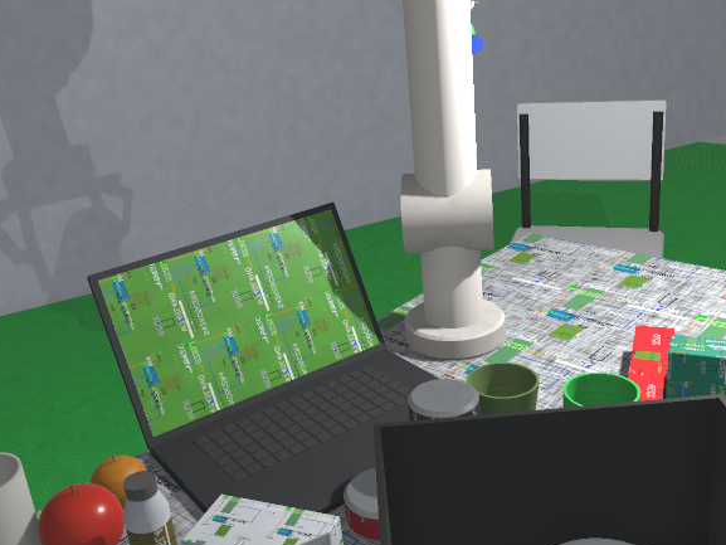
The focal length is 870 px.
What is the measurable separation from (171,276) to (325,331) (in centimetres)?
22.3

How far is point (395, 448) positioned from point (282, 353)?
1.358ft

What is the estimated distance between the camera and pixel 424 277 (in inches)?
47.42

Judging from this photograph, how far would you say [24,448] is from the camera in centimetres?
265.7

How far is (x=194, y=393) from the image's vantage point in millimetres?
1074

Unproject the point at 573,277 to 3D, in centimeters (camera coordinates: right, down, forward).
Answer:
(34.2, 0.8, 141.3)

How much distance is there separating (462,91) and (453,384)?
0.388m

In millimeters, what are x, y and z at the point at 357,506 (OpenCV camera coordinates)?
(-5, 233, 861)

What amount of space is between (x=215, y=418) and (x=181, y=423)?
0.044 m

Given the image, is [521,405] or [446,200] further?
[446,200]

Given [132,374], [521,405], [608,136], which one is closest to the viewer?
[521,405]

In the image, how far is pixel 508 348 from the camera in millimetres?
1211

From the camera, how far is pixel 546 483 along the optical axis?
769 mm

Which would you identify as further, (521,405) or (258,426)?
(258,426)

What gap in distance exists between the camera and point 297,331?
45.52 inches

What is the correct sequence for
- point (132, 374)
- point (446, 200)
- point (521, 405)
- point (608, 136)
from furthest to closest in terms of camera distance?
point (608, 136)
point (446, 200)
point (132, 374)
point (521, 405)

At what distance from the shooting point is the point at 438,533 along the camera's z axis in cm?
78.7

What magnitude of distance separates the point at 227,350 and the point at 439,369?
0.287m

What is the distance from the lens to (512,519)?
2.567ft

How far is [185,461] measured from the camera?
1003 mm

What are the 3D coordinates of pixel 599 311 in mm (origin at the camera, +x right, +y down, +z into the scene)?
(351, 58, 1290)

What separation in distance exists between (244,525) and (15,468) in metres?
0.261
